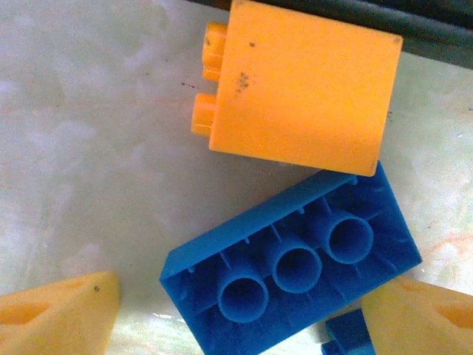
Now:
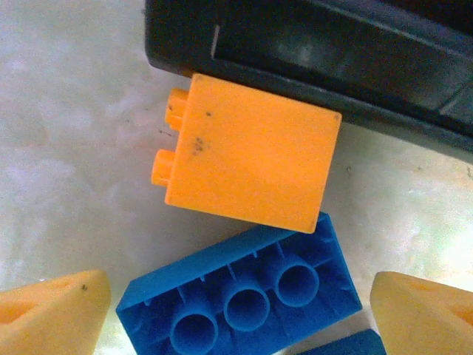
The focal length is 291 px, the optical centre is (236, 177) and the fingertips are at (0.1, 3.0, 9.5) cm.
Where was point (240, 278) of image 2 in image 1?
[286, 238]
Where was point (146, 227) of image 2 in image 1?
[177, 189]
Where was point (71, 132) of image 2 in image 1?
[89, 89]
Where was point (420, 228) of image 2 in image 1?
[471, 175]
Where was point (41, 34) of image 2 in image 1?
out of view
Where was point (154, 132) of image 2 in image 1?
[176, 85]
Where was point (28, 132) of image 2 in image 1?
[44, 92]
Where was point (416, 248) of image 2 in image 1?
[467, 197]
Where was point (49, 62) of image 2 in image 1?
[59, 14]
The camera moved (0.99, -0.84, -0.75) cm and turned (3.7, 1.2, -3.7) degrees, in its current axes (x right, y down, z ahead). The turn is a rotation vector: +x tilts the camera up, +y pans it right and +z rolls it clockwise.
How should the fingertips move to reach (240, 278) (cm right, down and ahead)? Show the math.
Match in image 1: (286, 238)
Lens distortion: small
With the camera's turn undone = (286, 238) rotated by (-3.7, -1.2, 3.7) degrees = (276, 261)
Shift in x = 276 − 240 = 36 px
Pixels from centre = 276 − 236 = 40 px
Depth = (focal length × move right − pixels from centre × move ahead) ÷ shift = (291 × 0.99 − 40 × (-0.75)) ÷ 36 = (288.09 − (-30)) ÷ 36 = 318.09 ÷ 36 = 8.8 cm
Right of the camera = (x − centre x) × depth ÷ focal length = (240 − 236) × 8.8 ÷ 291 = 0.1 cm
Down from the camera = (y − centre y) × depth ÷ focal length = (278 − 177) × 8.8 ÷ 291 = 3.1 cm
Offset = (right, down, depth) − fingertips = (0.1, 3.1, 8.8) − (0.1, 3.0, 9.5) = (0.0, 0.1, -0.7) cm
Would closing now pinch that exact spot? yes
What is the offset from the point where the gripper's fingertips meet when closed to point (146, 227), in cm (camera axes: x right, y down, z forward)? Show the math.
Match in image 1: (177, 189)
Lens distortion: small
With the camera's turn undone = (177, 189) rotated by (-3.7, -1.2, 3.7) degrees = (169, 204)
Shift in x = 169 − 146 = 23 px
Pixels from centre = 169 − 236 = -67 px
Depth = (focal length × move right − pixels from centre × move ahead) ÷ shift = (291 × 0.99 − (-67) × (-0.75)) ÷ 23 = (288.09 − 50.25) ÷ 23 = 237.84 ÷ 23 = 10.3 cm
Right of the camera = (x − centre x) × depth ÷ focal length = (146 − 236) × 10.3 ÷ 291 = -3.2 cm
Down from the camera = (y − centre y) × depth ÷ focal length = (227 − 177) × 10.3 ÷ 291 = 1.8 cm
Offset = (right, down, depth) − fingertips = (-3.2, 1.8, 10.3) − (0.1, 3.0, 9.5) = (-3.3, -1.2, 0.8) cm
Would closing now pinch that exact spot? maybe
